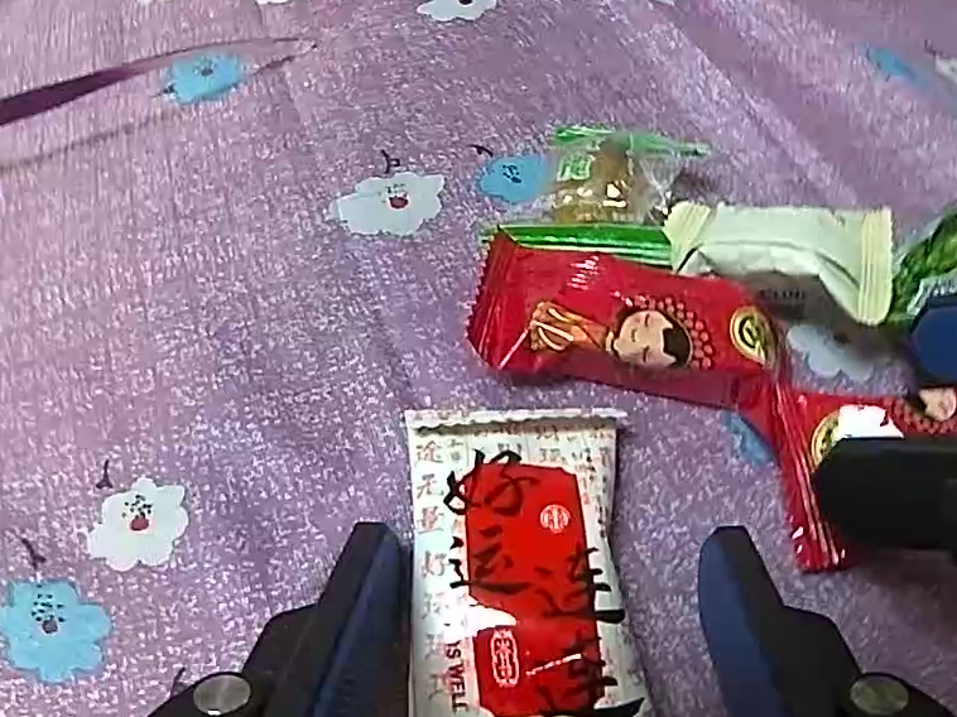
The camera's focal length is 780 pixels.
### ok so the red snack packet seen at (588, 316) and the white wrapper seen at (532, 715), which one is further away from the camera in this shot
The red snack packet.

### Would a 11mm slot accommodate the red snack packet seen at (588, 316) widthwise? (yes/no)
No.

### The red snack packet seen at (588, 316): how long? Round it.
Approximately 2in.

